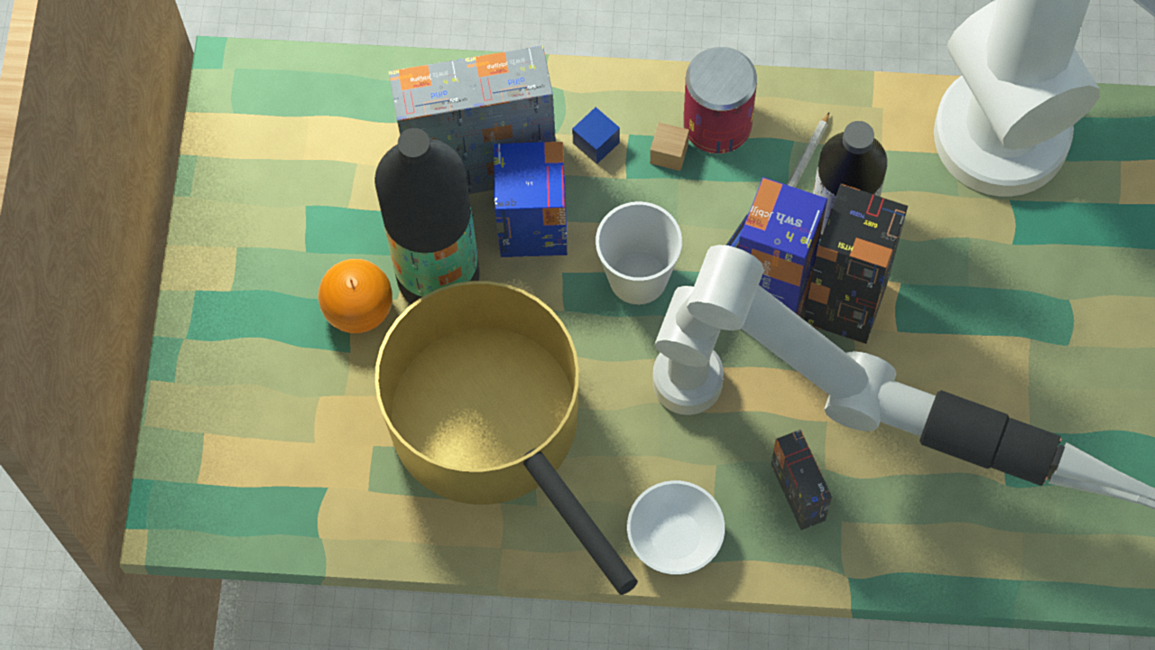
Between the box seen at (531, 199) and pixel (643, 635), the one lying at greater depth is pixel (643, 635).
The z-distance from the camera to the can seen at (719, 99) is 8.0 ft.
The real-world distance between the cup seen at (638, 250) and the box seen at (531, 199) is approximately 0.5 ft.
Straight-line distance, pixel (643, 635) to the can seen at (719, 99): 2.7 ft.
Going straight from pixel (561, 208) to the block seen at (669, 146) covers 0.6 ft.
